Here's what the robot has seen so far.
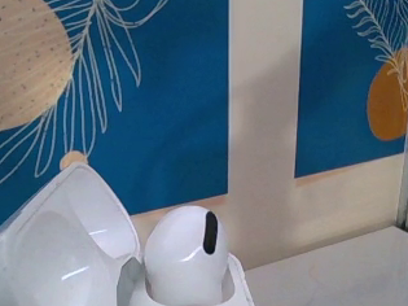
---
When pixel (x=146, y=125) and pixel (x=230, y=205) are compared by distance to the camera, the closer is pixel (x=146, y=125).
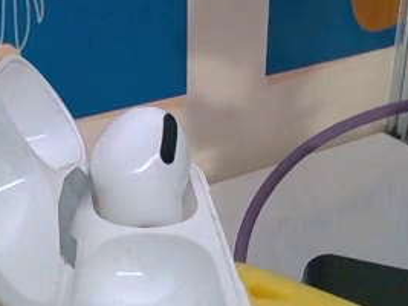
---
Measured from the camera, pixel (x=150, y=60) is 0.717 m away.
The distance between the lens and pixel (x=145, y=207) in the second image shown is 0.077 m.
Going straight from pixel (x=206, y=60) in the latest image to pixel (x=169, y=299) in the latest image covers 0.713 m.
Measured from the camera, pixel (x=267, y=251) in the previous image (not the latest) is 0.842 m away.
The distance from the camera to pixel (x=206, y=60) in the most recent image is 0.764 m.
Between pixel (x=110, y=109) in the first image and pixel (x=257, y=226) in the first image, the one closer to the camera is pixel (x=110, y=109) in the first image.
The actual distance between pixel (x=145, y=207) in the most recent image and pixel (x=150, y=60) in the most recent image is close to 0.653 m.
